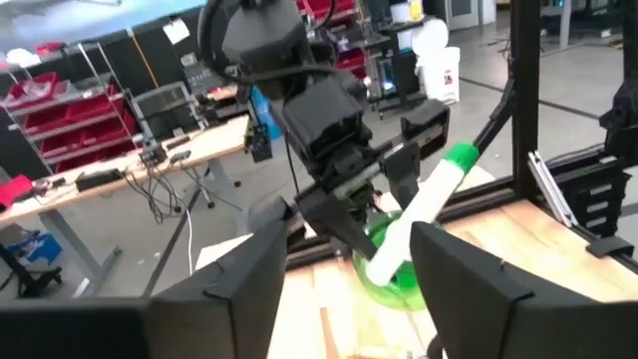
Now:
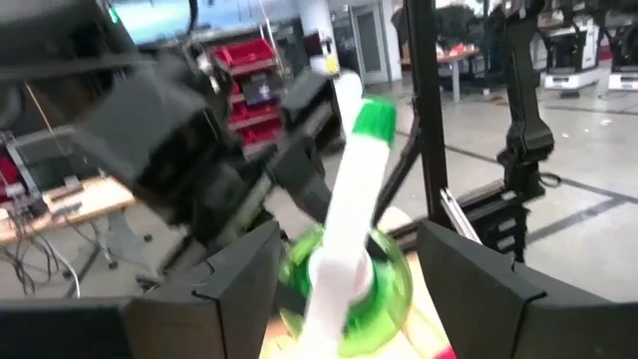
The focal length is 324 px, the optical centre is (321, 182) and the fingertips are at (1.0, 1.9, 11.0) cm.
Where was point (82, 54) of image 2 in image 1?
[293, 61]
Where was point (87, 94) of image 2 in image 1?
[284, 87]
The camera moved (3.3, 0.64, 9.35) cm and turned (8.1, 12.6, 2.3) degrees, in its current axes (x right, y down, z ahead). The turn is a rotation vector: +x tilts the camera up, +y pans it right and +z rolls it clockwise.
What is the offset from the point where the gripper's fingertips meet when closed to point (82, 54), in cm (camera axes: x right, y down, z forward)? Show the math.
In image 1: (293, 61)
Lens distortion: small
Corrected for the turn = (293, 61) rotated by (-8.1, -12.6, -2.3) degrees = (217, 109)
Disparity in x = 217 − 82 = 135 px
Pixels from centre = 217 − 321 = -104 px
Depth = (focal length × move right − pixels from centre × move ahead) / disparity = (324 × 3.3 − (-104) × 9.35) / 135 = (1069.2 − (-972.4)) / 135 = 2041.6 / 135 = 15.1 cm
Right of the camera ≈ -11.3 cm
Down from the camera ≈ -6.1 cm
From the fingertips = (right, down, depth) − fingertips = (-11.3, -6.1, 15.1) − (1.0, 1.9, 11.0) = (-12.3, -8.0, 4.1) cm
Is that point where the fingertips would close? no
